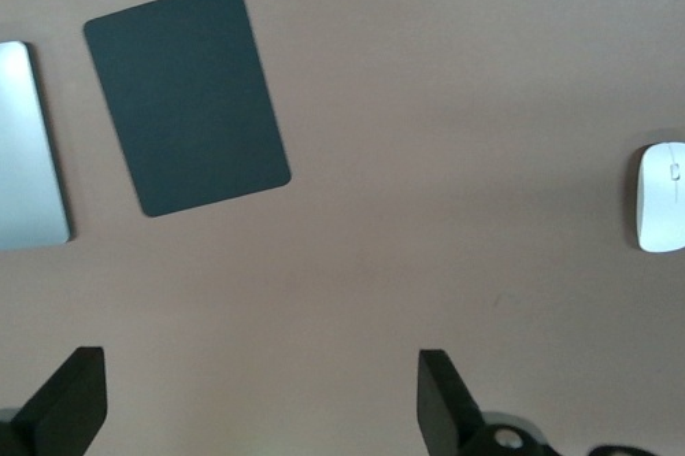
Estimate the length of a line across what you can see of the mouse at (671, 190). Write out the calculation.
Physical span ≈ 10.9 cm
Endpoints: (671, 143), (671, 249)
Apparent span = 249 - 143 = 106 px
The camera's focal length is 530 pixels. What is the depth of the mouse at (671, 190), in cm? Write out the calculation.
Depth = focal length · physical span / apparent span = 530 · 10.9 / 106 = 54.5 cm
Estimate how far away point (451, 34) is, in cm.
51.1
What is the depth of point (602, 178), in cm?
53.5
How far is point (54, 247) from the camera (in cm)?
57.7
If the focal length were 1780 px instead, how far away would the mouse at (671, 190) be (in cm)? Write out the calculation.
Depth = focal length · physical span / apparent span = 1780 · 10.9 / 106 = 183.0 cm
